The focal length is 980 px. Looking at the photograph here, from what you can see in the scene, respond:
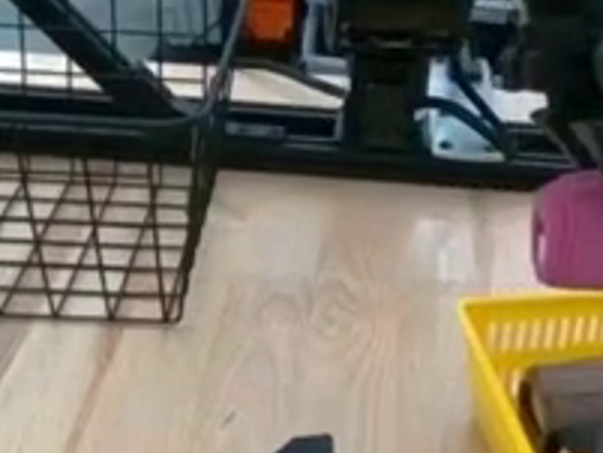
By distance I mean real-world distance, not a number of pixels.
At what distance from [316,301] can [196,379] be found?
95 millimetres

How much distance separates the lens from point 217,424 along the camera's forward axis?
448 mm

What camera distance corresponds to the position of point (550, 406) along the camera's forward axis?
1.310 ft

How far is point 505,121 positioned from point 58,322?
0.367m

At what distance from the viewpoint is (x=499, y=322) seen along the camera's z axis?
0.441 meters

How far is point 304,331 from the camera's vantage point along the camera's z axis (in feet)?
1.694

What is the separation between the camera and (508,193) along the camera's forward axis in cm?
67.2

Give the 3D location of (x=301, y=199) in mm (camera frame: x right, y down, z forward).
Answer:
(1, -17, 657)

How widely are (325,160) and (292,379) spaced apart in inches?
9.32

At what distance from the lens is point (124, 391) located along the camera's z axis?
46.9cm

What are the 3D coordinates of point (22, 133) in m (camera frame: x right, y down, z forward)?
(-0.191, -0.063, 0.690)

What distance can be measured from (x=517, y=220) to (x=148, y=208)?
24.2 centimetres

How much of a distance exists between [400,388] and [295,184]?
23.4 cm

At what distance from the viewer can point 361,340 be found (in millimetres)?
512

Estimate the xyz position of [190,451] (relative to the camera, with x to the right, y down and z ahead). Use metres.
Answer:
(-0.049, 0.102, 0.433)

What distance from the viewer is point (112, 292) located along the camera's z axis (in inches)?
21.43

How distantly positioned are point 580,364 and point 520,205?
0.815 feet

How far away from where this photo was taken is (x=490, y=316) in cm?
44.1
